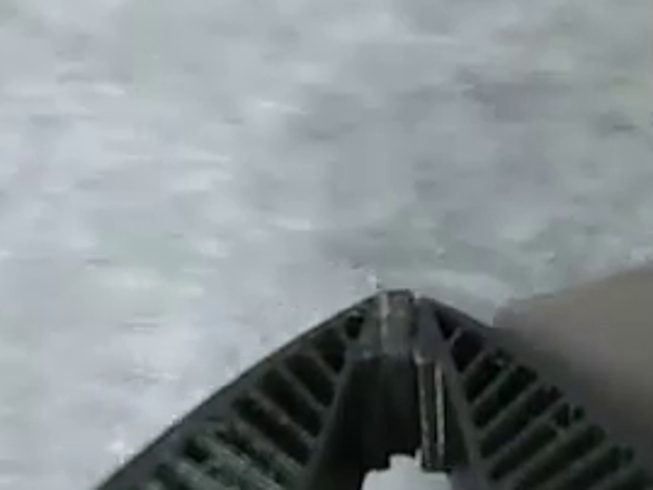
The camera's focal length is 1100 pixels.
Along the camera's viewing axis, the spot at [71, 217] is 14.0 centimetres out.
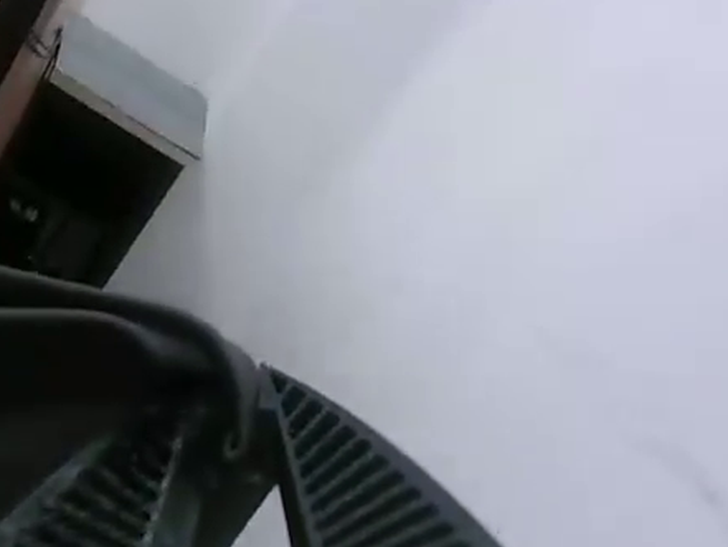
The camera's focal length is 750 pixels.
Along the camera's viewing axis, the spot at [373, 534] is 9.1 centimetres out.
